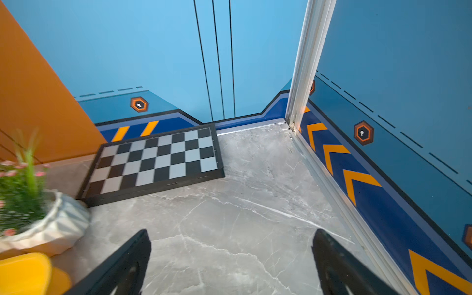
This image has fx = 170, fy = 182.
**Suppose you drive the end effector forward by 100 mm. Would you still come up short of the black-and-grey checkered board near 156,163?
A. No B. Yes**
B. Yes

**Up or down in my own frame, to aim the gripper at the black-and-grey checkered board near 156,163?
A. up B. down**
B. down

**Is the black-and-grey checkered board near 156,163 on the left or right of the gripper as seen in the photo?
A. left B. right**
A. left

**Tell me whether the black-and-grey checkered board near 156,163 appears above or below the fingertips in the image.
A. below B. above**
B. above

